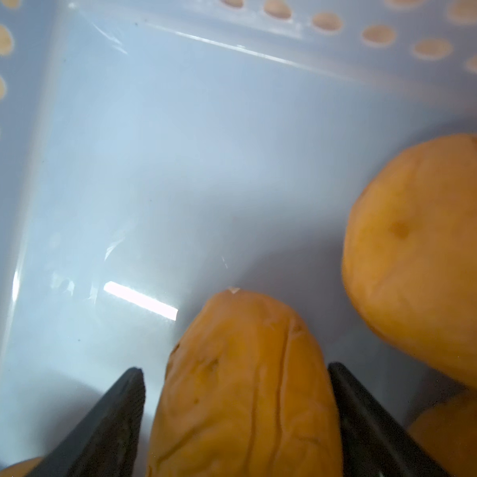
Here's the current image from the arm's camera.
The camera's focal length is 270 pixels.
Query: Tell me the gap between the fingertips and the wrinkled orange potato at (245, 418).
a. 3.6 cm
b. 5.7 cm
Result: a.
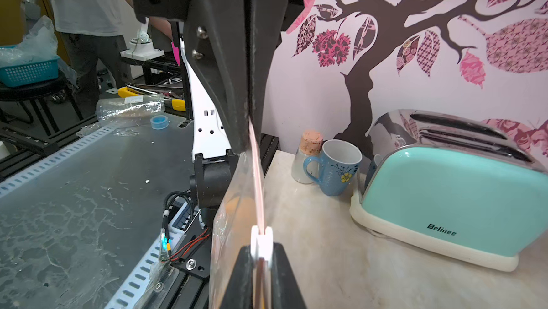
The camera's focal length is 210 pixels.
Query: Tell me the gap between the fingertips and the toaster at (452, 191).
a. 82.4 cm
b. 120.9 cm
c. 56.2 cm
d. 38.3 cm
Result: d.
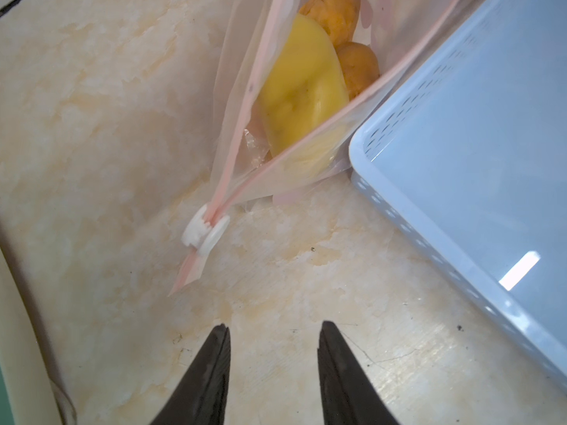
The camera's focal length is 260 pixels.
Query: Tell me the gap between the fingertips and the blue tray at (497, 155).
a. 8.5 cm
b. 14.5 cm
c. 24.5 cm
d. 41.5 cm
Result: c.
